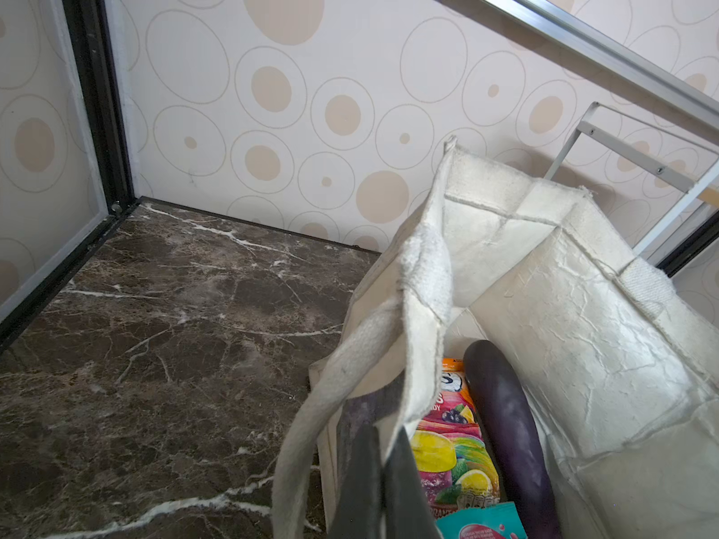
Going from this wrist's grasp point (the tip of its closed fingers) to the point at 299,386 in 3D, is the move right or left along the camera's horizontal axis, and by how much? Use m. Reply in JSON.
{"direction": "left", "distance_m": 0.077}

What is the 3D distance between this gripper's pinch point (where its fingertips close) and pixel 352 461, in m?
0.020

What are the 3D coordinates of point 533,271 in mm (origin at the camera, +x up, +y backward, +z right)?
(-1, -269, 162)

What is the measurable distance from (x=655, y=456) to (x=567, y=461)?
0.069 meters

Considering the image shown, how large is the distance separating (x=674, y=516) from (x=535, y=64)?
54.0 cm

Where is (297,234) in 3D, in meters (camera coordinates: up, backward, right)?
(0.063, -0.583, -0.115)

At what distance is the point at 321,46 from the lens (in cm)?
43.8

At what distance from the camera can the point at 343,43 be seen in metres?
0.437

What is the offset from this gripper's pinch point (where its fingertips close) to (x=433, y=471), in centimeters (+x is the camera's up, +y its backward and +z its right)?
(-10.0, -14.3, 5.4)

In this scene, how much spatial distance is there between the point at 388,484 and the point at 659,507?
0.854 ft

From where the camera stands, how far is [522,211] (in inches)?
8.77

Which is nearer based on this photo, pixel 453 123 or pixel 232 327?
pixel 232 327

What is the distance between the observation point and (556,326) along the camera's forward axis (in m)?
0.259

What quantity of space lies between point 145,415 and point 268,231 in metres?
0.323

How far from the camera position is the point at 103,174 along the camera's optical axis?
0.501m

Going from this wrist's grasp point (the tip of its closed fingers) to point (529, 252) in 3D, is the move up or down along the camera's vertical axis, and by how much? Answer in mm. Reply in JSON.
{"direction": "up", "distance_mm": 66}

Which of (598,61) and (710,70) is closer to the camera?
(598,61)

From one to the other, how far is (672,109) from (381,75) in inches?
20.90

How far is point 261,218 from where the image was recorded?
595 mm

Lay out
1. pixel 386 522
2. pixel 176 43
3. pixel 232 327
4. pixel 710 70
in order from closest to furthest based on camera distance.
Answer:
pixel 386 522
pixel 232 327
pixel 176 43
pixel 710 70

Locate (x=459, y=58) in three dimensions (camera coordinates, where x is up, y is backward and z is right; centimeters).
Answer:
(30.3, -45.1, 15.4)

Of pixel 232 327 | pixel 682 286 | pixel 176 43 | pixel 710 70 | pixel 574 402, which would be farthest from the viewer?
pixel 682 286

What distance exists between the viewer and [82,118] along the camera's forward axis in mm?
446

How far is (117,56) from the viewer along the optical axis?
436mm

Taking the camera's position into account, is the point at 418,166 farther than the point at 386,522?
Yes

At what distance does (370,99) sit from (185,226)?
0.353m

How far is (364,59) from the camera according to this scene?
17.68 inches
